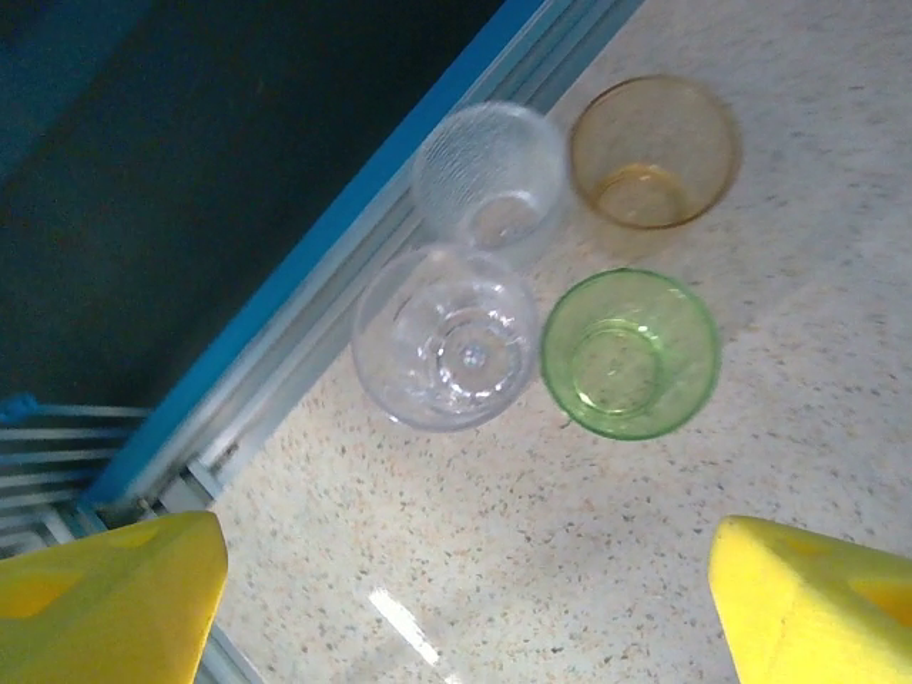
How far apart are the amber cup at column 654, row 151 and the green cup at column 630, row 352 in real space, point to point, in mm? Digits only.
119
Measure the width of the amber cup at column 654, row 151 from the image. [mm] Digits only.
73
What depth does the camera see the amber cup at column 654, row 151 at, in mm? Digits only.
322
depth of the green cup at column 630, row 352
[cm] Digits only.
30.7
